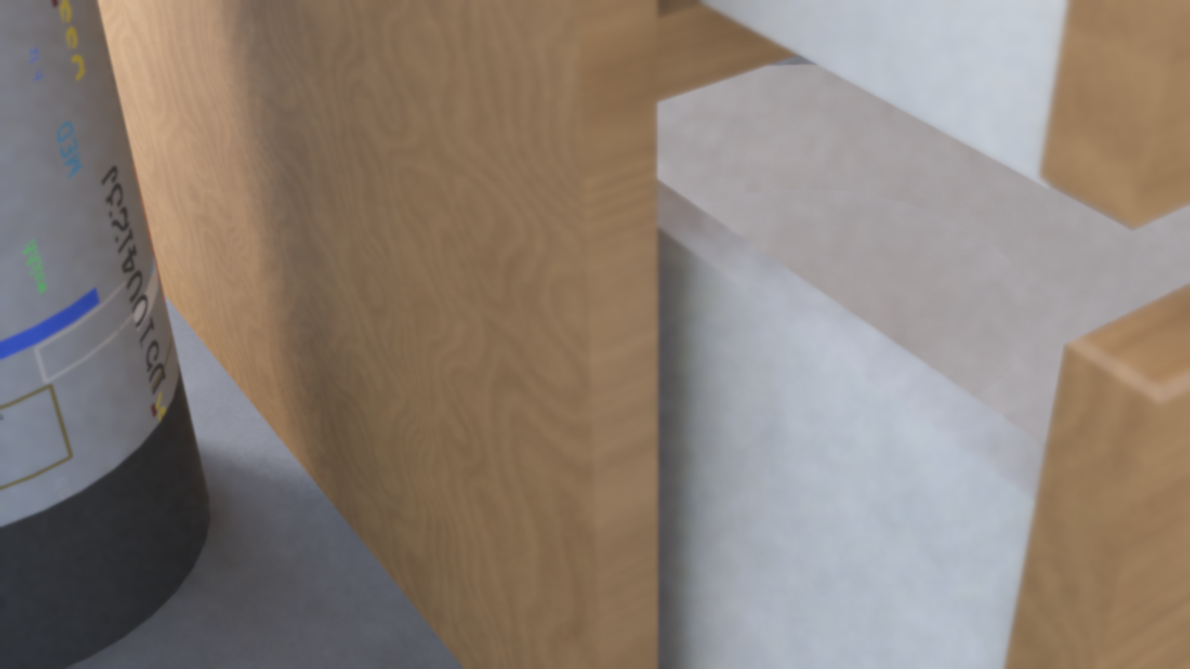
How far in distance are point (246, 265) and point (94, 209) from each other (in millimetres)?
65

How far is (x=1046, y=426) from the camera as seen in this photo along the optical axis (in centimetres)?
31.2

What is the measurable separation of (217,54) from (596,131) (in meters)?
0.14

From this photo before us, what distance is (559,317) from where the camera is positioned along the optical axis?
213 millimetres

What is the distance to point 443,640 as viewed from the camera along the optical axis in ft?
1.02

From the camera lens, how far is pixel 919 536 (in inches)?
7.54

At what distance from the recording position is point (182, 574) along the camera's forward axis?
1.073 feet

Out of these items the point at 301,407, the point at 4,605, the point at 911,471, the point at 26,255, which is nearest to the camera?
the point at 911,471

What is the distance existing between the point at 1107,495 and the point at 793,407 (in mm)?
55

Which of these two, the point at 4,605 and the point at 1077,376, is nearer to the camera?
the point at 1077,376

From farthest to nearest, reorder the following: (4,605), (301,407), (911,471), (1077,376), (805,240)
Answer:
(805,240), (301,407), (4,605), (911,471), (1077,376)

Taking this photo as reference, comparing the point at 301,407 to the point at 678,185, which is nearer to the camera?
the point at 301,407

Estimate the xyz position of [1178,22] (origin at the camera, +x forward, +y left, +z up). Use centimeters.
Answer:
(13.0, -5.0, 2.6)

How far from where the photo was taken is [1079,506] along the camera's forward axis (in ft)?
0.53

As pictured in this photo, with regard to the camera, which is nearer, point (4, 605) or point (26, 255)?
point (26, 255)

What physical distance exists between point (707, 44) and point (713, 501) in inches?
2.91

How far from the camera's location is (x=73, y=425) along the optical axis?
285 mm

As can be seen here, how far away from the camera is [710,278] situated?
212 mm

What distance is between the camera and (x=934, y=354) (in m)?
0.36

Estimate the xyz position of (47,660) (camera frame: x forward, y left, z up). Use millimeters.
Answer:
(305, 109, -65)

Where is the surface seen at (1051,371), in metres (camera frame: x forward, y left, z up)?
(0.343, -0.102, -0.008)

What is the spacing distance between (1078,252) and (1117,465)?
0.24m

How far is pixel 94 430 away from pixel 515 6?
14.1cm
